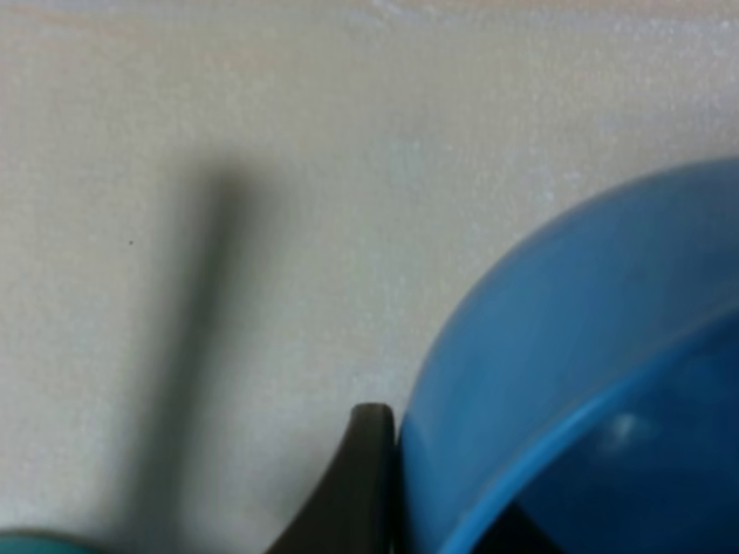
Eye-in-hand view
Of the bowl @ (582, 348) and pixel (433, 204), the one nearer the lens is the bowl @ (582, 348).
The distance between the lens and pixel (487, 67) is 167 mm.
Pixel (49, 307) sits 174 mm from the camera.
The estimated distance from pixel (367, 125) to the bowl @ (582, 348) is 109 mm.
